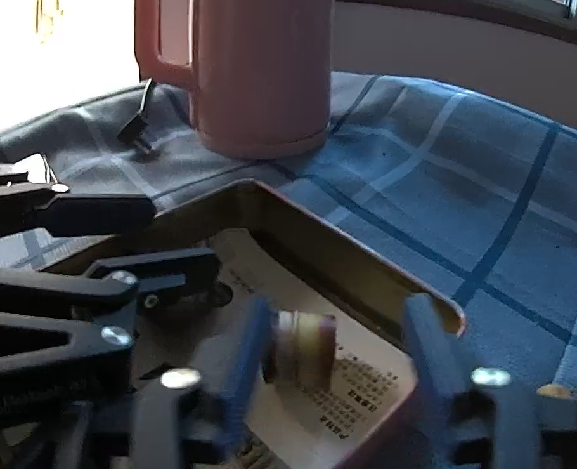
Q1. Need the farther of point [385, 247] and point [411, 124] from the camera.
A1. Point [411, 124].

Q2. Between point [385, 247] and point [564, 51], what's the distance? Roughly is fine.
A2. 162 cm.

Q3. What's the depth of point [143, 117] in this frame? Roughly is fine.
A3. 36 cm.

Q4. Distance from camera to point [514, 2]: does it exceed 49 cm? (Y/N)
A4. Y.

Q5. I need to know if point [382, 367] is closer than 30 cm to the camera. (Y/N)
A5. Y.

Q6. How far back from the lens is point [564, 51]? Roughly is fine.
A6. 118 cm.

